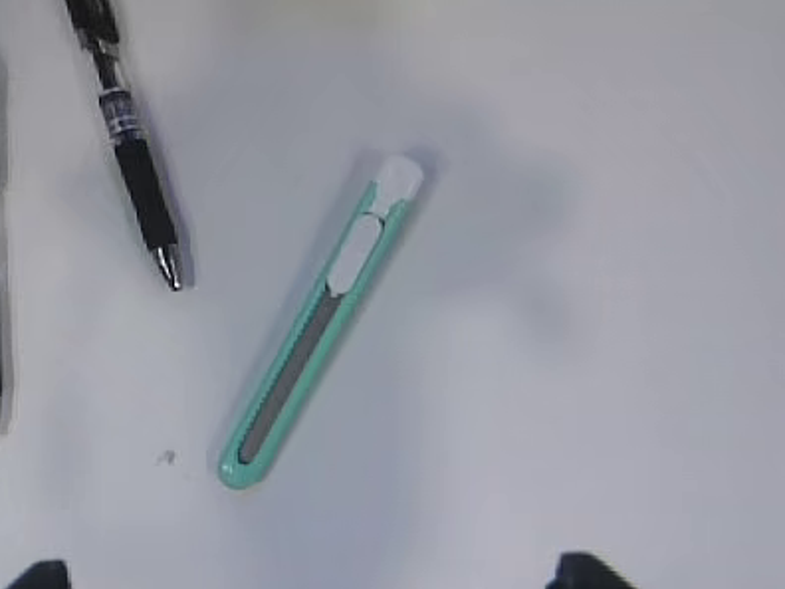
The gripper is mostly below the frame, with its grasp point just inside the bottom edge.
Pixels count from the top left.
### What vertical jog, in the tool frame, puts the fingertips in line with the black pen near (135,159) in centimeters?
Up by 0.3cm

